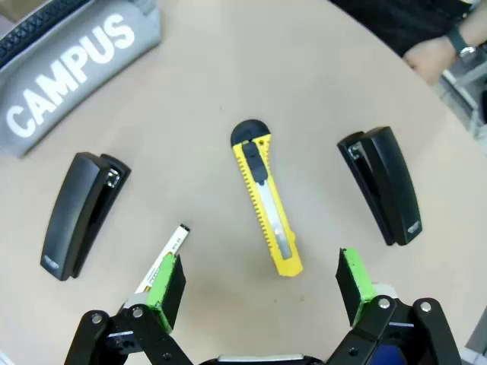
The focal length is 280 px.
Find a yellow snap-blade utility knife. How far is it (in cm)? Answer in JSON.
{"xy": [251, 136], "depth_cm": 24.3}
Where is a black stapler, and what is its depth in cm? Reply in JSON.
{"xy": [373, 155], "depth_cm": 22.3}
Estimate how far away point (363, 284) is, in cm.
10.0
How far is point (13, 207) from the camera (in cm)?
21.9
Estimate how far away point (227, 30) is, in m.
0.263
